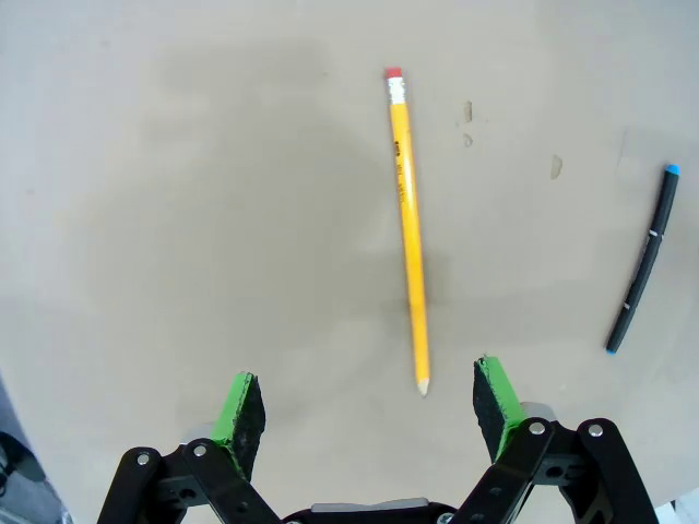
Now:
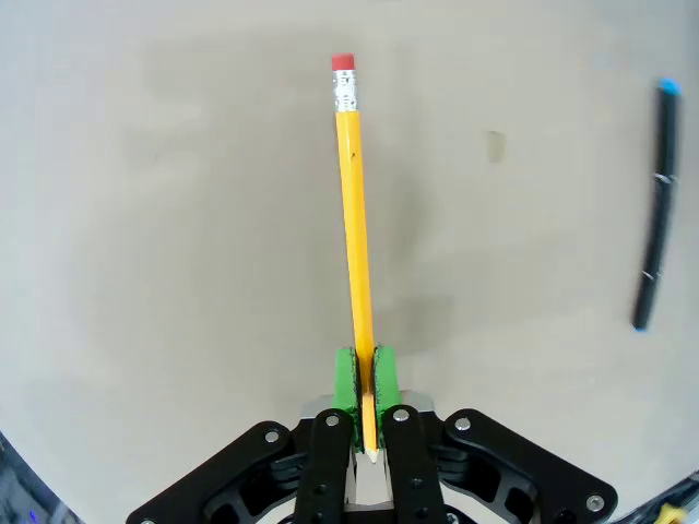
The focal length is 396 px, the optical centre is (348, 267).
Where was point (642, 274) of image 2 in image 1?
[622, 304]
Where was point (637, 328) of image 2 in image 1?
[608, 351]
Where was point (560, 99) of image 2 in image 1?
[602, 153]
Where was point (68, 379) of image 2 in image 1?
[103, 248]
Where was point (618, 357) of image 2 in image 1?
[587, 372]
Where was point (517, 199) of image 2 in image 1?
[556, 210]
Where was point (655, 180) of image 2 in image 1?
[648, 235]
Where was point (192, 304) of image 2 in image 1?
[287, 206]
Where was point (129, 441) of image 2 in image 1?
[136, 334]
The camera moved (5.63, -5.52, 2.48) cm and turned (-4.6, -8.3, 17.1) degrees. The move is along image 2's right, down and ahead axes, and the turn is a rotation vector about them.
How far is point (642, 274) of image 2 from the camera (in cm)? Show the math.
Match in image 1: (622, 304)
Lens distortion: too large to triangulate
Depth by eye: about 16.9 cm
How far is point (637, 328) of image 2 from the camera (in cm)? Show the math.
Match in image 1: (608, 351)
Lens distortion: too large to triangulate
Depth by eye: about 17.7 cm
